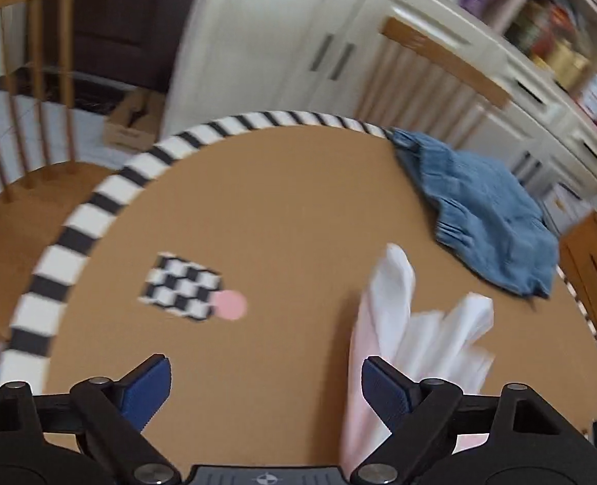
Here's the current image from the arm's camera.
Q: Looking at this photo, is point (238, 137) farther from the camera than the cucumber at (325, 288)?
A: not found
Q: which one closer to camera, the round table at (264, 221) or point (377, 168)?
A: the round table at (264, 221)
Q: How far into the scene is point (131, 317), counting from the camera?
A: around 24.5 centimeters
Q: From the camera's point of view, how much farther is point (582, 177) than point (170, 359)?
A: around 106.0 centimeters
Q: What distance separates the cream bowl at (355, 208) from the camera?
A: not visible
